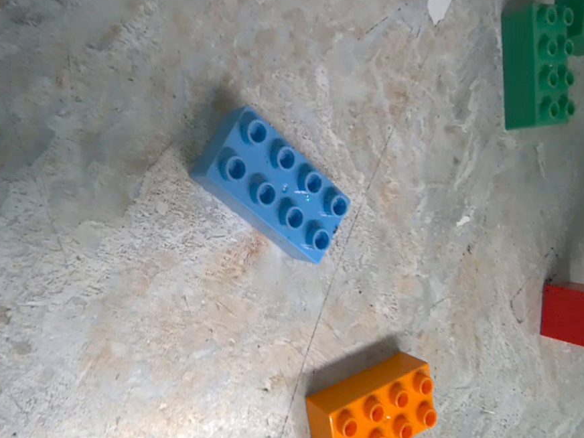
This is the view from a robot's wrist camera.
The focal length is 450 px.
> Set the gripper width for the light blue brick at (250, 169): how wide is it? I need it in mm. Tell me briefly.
Probably around 33 mm.
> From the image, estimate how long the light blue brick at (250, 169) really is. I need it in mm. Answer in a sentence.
It's about 65 mm long.
